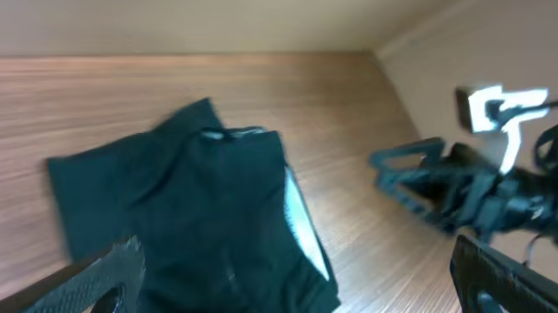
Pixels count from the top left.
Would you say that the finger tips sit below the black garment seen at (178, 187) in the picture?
Yes.
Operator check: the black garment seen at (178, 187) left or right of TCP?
Left.
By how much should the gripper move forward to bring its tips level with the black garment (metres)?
The black garment: 0.251 metres.
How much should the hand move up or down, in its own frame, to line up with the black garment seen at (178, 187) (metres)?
You'd move 0.153 metres down.
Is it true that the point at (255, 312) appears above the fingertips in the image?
No.
